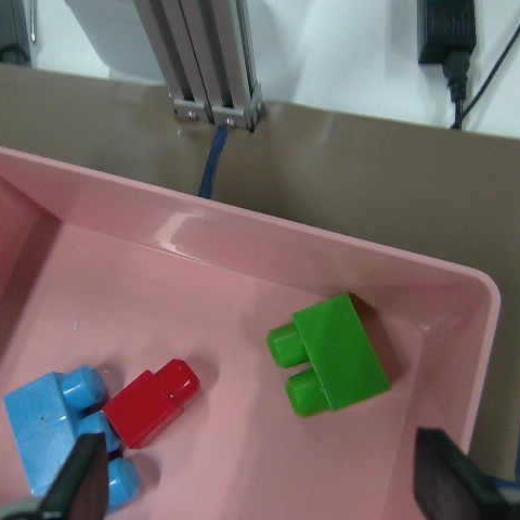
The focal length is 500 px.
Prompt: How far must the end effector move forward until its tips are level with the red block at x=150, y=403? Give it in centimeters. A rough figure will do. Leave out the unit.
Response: 14

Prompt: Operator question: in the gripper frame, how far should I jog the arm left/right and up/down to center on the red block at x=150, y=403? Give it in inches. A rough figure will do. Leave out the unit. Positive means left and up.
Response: (+2, -2)

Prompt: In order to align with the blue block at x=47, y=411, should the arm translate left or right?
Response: left

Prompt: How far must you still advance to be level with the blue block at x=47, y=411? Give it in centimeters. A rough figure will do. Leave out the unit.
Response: 15

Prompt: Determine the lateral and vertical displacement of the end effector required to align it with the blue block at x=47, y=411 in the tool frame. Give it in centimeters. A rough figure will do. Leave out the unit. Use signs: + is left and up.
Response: (+12, -6)

